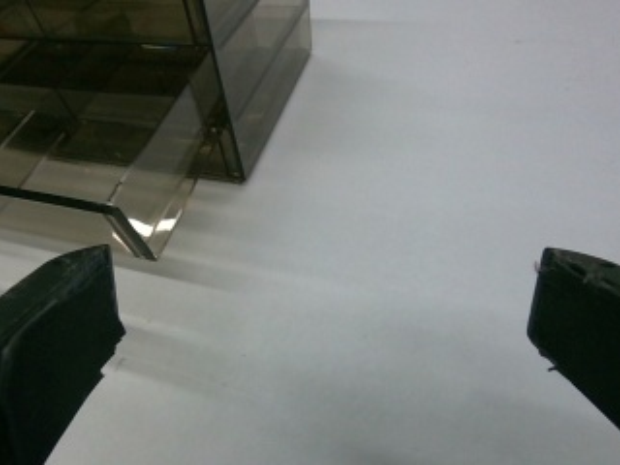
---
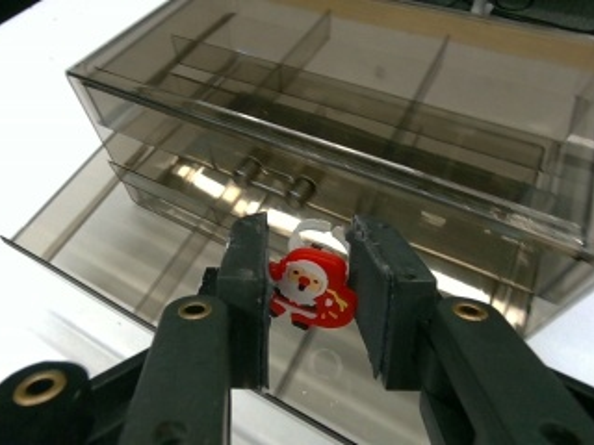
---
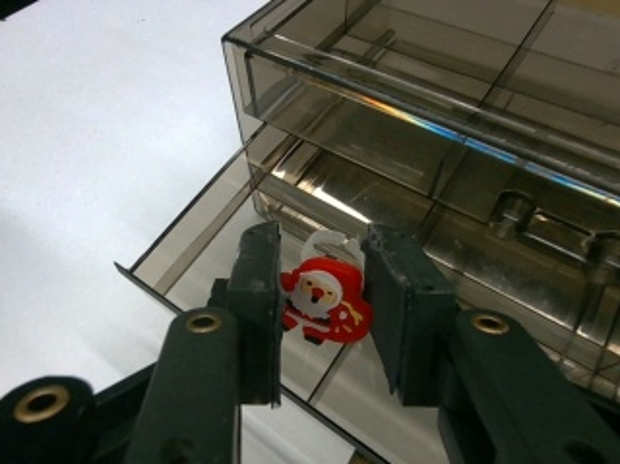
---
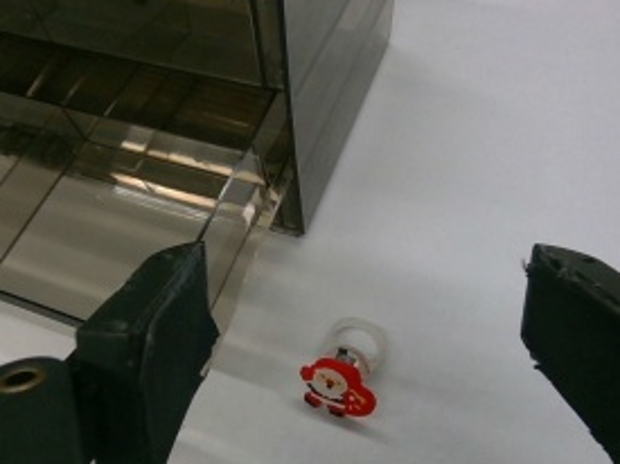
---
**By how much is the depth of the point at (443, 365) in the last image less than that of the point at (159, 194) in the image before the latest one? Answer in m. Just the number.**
0.067

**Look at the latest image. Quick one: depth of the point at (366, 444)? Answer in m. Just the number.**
0.155

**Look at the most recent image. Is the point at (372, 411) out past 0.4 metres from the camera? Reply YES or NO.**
NO

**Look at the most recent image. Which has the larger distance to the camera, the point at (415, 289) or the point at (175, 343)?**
point at (415, 289)

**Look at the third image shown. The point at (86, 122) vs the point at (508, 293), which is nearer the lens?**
point at (508, 293)

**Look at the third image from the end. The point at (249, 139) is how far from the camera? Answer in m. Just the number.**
0.160

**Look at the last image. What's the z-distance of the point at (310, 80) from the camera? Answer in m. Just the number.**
0.150

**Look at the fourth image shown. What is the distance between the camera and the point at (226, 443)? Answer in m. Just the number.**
0.157

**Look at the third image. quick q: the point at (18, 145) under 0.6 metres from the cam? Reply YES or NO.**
YES

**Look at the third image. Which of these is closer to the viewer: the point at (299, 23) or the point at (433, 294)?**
point at (433, 294)

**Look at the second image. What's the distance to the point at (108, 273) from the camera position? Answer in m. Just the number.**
0.240

